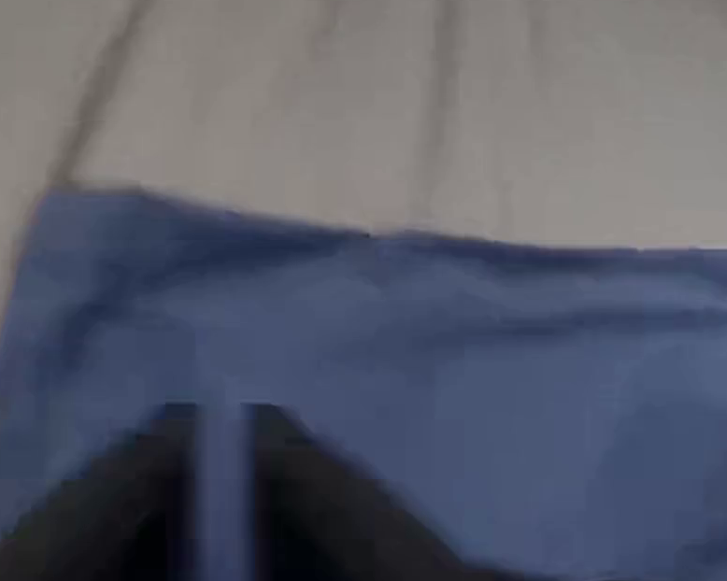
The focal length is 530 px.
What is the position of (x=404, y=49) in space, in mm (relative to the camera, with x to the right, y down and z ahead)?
(30, -145, 303)

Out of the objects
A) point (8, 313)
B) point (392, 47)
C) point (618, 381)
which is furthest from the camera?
point (392, 47)

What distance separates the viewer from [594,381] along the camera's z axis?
0.232 m

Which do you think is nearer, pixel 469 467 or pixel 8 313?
pixel 8 313

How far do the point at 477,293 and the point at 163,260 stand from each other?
13.2 centimetres

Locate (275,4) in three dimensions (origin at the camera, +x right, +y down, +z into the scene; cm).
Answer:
(-4.8, -17.3, 28.7)

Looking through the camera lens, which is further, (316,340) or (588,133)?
(588,133)

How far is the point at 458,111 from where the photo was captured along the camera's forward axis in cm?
29.1

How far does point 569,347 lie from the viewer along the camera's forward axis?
0.774 feet

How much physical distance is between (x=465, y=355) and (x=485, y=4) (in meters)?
0.289

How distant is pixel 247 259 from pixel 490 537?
0.142 m

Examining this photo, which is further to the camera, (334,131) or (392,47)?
(392,47)

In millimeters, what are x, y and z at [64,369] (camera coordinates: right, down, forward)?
(-98, 30, 159)

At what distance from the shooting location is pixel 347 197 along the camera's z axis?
23.7 cm

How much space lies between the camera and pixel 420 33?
31.7 centimetres

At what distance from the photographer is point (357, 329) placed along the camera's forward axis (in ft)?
0.673

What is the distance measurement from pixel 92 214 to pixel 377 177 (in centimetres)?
13.0

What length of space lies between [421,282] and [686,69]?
431 mm

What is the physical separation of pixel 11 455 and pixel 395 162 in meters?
0.207

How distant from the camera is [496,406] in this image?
0.686 ft

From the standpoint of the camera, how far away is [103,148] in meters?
0.205

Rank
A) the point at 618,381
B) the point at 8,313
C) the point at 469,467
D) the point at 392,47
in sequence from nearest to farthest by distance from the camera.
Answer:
the point at 8,313 → the point at 469,467 → the point at 618,381 → the point at 392,47

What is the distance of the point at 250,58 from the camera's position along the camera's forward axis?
25.7cm
